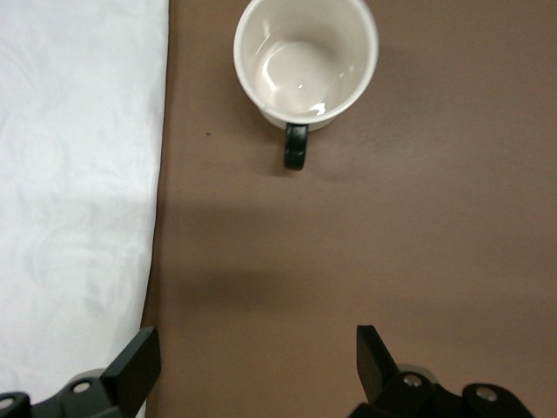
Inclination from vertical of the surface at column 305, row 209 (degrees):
90 degrees
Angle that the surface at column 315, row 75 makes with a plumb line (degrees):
88 degrees
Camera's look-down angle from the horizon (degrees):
84 degrees
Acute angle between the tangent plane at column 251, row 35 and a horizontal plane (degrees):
89 degrees
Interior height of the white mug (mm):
78 mm
